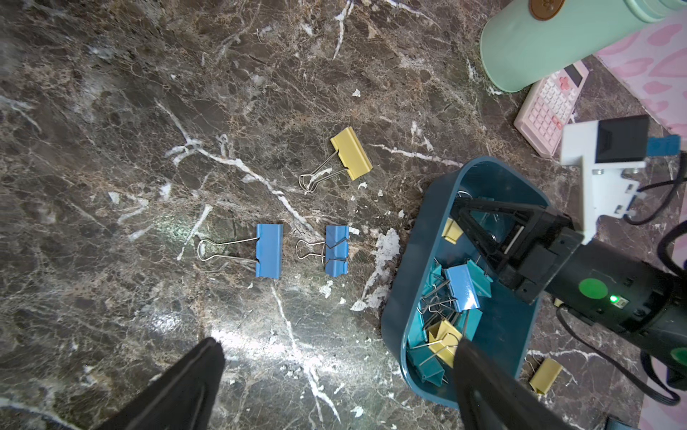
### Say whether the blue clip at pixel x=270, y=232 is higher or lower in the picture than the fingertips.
higher

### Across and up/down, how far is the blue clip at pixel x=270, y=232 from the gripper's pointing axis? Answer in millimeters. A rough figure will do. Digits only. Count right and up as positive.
-65, -35

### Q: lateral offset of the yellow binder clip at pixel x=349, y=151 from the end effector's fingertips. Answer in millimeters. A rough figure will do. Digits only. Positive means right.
15

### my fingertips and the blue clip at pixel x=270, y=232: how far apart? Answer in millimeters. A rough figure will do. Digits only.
163

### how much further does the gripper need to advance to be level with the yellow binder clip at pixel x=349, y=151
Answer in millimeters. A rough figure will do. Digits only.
204

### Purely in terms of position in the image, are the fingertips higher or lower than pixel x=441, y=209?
lower

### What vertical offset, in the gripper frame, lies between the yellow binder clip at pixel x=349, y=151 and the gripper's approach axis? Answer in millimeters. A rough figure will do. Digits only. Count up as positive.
26

